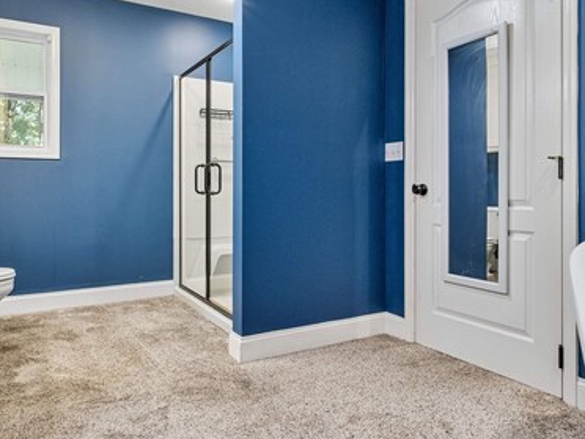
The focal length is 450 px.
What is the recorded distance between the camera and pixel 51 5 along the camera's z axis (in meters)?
3.21

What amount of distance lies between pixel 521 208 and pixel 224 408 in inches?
61.8

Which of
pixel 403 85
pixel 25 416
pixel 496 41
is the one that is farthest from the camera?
pixel 403 85

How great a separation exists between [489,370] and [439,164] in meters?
1.07

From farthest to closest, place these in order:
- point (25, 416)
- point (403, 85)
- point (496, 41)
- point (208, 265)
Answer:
point (208, 265) > point (403, 85) > point (496, 41) > point (25, 416)

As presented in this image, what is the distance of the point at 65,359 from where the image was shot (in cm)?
230

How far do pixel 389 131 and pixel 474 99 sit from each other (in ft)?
1.95

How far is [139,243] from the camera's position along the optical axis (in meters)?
3.63

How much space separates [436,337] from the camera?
101 inches

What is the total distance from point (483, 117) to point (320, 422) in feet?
5.29

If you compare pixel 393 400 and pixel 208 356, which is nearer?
pixel 393 400

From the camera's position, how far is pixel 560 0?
6.32 feet

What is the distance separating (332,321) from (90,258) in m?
1.95

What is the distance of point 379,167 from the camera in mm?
2851

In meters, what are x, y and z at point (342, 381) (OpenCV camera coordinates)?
(0.22, 0.74, 2.12)

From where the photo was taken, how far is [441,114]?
8.16ft

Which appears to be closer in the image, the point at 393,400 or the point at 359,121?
the point at 393,400

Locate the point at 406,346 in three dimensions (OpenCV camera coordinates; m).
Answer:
(0.64, 0.71, 2.62)

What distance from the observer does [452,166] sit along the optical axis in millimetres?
2448

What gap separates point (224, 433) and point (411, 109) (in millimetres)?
1970

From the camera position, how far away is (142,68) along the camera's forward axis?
3581mm

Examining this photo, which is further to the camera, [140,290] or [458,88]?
[140,290]

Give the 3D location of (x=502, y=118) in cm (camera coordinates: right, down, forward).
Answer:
(99, -48, 217)
